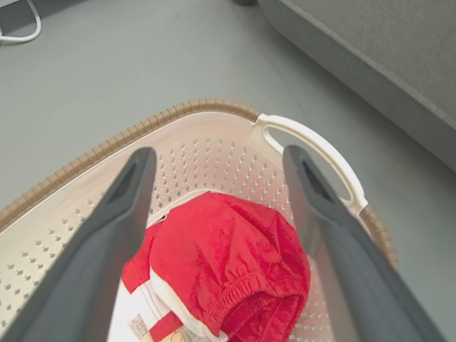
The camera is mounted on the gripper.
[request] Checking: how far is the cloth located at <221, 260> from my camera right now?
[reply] 29.4 centimetres
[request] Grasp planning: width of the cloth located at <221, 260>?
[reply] 15.4 centimetres
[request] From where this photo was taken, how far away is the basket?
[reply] 33.2 centimetres
